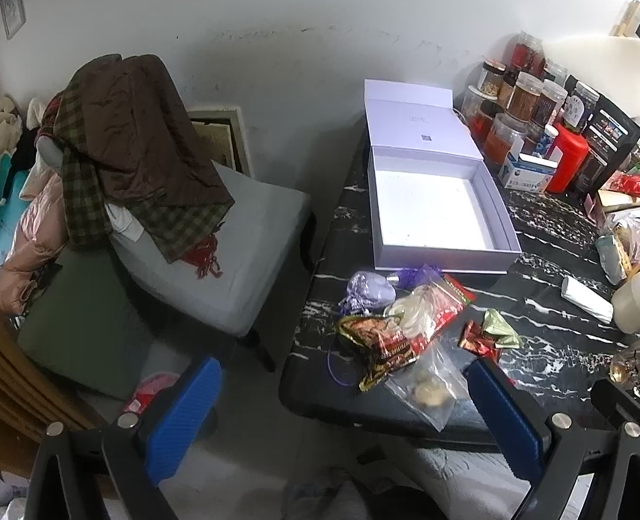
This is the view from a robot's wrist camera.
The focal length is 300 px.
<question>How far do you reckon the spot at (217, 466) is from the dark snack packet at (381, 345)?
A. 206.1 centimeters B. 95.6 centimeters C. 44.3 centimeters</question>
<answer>B.</answer>
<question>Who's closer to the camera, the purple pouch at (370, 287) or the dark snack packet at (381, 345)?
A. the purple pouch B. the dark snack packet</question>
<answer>B.</answer>
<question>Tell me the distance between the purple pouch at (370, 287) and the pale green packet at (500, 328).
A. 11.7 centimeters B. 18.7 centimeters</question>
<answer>B.</answer>
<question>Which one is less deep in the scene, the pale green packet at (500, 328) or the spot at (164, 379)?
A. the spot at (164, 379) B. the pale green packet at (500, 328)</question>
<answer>B.</answer>
